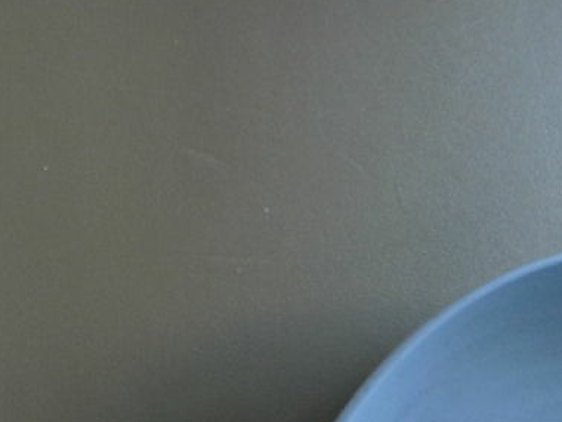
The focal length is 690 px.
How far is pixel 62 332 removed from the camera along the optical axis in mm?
163

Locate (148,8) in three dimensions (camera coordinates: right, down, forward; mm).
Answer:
(-37, -56, 190)

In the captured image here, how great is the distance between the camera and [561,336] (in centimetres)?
18.9

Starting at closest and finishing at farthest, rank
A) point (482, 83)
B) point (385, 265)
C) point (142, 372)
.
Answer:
point (142, 372)
point (385, 265)
point (482, 83)

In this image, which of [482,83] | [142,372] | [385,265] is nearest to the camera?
[142,372]

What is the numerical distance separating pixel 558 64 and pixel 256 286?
5.02 inches

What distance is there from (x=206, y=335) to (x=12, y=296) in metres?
0.048

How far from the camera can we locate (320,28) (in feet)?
0.674

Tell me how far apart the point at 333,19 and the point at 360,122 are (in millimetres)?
32

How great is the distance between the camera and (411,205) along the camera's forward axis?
20.1 cm

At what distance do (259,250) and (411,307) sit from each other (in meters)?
0.046

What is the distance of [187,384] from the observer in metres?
0.169

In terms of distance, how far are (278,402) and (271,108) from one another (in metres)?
0.080

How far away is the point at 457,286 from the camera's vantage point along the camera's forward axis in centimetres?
20.0

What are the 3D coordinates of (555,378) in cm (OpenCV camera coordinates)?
(7.6, 4.6, 19.3)

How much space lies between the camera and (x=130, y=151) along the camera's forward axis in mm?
179

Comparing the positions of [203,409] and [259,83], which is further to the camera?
[259,83]

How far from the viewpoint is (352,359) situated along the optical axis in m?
0.184

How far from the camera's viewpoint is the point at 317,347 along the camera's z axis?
18.2cm

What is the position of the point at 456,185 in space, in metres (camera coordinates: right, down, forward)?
(0.052, -0.007, 0.208)

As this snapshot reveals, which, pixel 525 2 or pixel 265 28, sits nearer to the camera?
pixel 265 28

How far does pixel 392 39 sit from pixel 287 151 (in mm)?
52

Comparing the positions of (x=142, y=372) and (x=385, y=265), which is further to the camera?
(x=385, y=265)
